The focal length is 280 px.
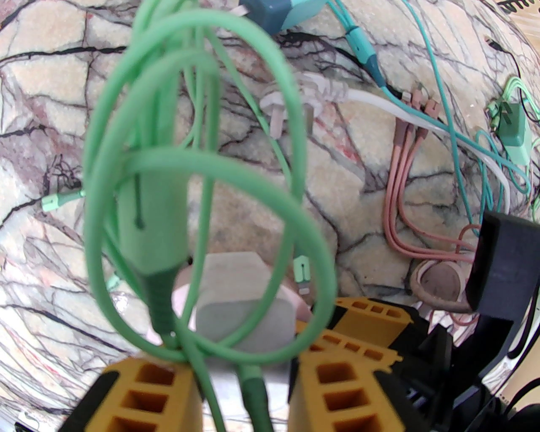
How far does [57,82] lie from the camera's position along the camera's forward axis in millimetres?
138

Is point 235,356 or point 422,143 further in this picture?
point 422,143

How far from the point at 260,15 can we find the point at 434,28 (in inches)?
6.20

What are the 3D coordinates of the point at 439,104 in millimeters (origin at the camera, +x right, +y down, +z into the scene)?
(138, -74, 154)

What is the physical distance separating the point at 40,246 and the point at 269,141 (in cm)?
17.1

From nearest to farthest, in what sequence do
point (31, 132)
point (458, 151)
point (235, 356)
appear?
point (235, 356) < point (31, 132) < point (458, 151)

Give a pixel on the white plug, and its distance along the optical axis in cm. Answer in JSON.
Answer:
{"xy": [240, 303], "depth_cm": 8.1}

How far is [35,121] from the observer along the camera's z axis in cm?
14.1

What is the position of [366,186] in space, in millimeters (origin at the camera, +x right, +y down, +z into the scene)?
(75, -14, 166)

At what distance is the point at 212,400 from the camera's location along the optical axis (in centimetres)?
6.5

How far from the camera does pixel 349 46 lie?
0.487 ft

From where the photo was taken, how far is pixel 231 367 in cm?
7.8

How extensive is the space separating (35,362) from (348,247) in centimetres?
29.7

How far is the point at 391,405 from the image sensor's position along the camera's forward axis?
0.045 m

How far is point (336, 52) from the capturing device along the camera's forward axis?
14.9 cm

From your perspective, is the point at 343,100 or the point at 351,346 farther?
the point at 343,100

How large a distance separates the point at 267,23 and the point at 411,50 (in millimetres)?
116

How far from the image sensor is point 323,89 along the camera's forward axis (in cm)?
13.8
